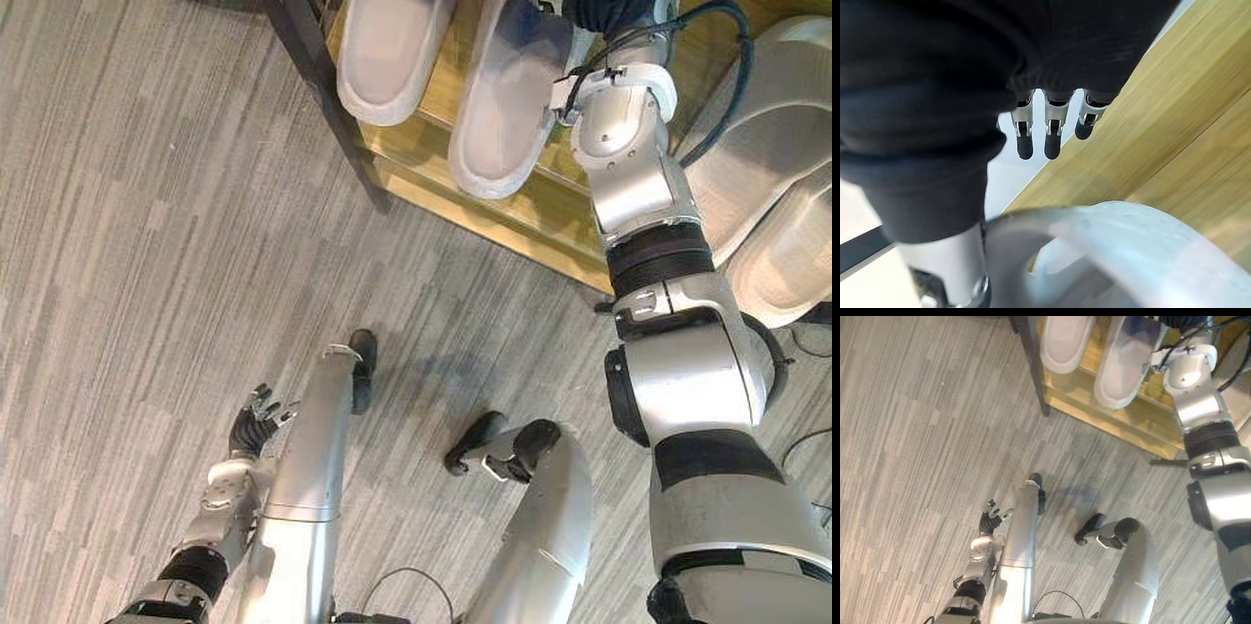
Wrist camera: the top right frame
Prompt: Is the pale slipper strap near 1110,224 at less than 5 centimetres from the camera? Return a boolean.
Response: False

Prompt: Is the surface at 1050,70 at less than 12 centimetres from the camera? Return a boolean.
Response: True

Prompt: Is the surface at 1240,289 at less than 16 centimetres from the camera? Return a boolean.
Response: True

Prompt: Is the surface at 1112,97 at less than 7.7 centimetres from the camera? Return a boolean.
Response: False

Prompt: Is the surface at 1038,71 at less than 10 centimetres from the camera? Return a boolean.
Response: True

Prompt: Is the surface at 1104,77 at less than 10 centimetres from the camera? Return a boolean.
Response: True

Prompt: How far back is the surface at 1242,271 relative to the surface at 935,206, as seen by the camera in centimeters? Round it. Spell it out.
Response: Three centimetres.

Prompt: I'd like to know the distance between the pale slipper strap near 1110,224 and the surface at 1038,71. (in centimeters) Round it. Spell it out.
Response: Seven centimetres.

